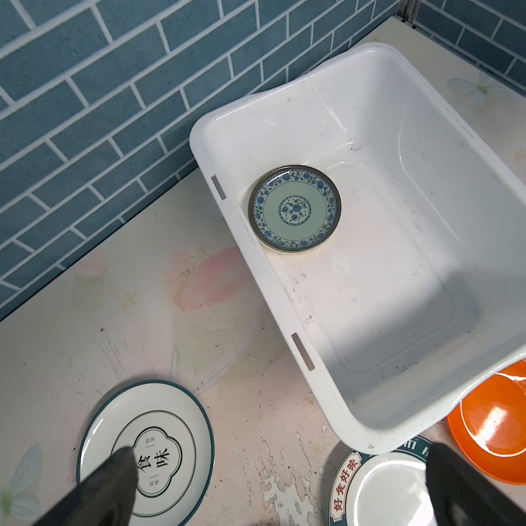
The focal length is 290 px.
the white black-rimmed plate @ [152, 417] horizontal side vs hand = left
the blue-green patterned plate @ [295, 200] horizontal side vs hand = right
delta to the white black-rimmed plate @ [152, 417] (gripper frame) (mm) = 172 left, 246 down and 233 forward
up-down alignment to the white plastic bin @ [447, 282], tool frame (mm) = 108 down
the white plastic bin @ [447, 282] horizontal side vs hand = right
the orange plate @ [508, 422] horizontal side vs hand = right
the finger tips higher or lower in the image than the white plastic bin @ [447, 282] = lower
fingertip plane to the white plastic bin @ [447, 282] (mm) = 343
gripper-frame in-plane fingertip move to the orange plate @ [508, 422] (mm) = 311 right and 238 down
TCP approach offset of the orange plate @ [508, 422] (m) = 0.211
